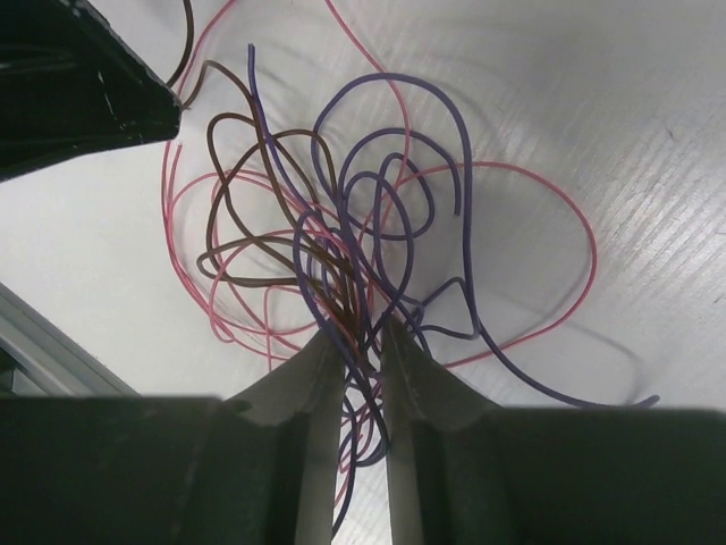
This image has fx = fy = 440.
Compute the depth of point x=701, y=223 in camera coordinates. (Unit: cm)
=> 12.7 centimetres
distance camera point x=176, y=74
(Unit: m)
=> 0.177 metres
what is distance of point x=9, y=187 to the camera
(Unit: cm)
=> 23.4 centimetres
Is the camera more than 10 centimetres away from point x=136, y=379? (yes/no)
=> Yes
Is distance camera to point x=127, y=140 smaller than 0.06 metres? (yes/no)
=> No
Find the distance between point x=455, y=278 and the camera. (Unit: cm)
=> 15.9 centimetres
